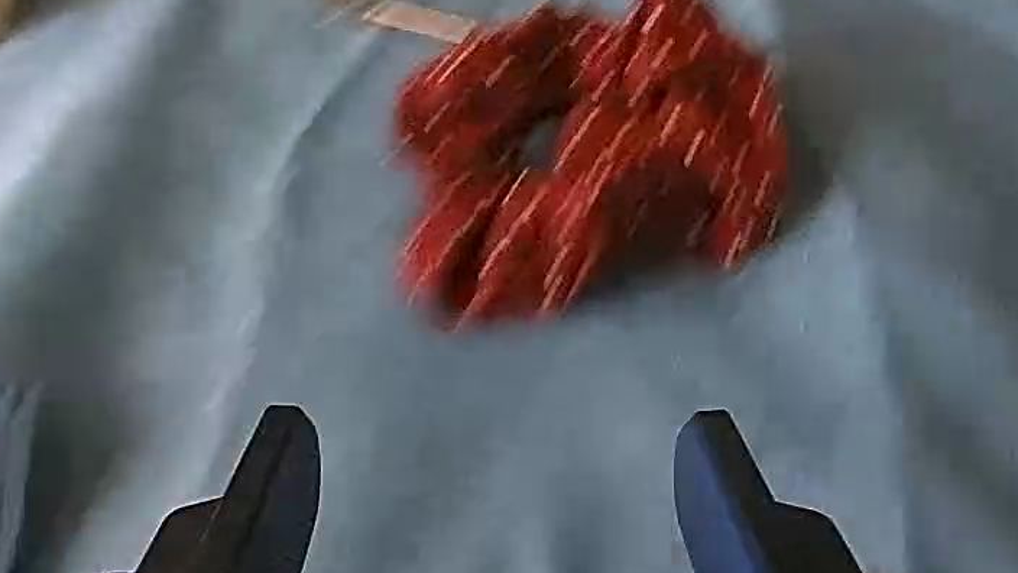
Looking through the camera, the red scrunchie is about 18.8 centimeters away.
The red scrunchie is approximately 8.2 centimeters in width.
